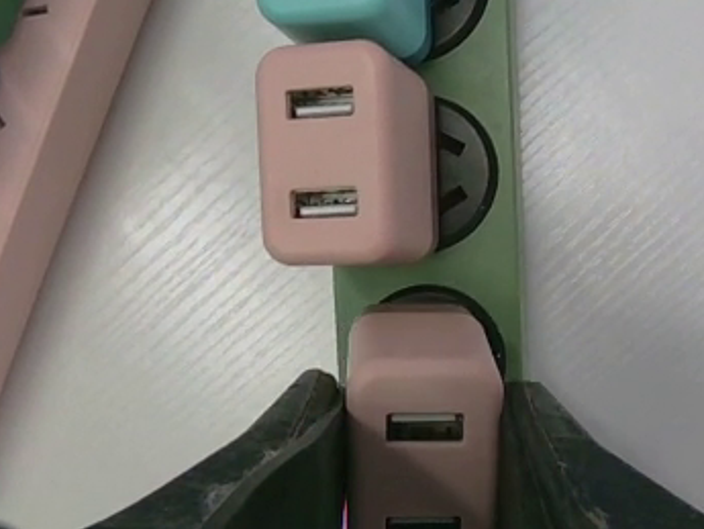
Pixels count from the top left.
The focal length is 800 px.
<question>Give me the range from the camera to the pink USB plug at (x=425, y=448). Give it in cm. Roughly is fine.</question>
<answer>It's roughly 13cm from the lens.</answer>
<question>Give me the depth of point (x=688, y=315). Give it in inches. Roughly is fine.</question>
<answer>8in.</answer>
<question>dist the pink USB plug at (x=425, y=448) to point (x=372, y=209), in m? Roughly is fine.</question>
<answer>Somewhere around 0.04m.</answer>
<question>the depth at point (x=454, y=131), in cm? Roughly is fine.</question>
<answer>Approximately 19cm.</answer>
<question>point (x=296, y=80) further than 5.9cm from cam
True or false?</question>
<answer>true</answer>
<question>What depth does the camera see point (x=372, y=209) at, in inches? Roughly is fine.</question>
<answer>I'd say 6in.</answer>
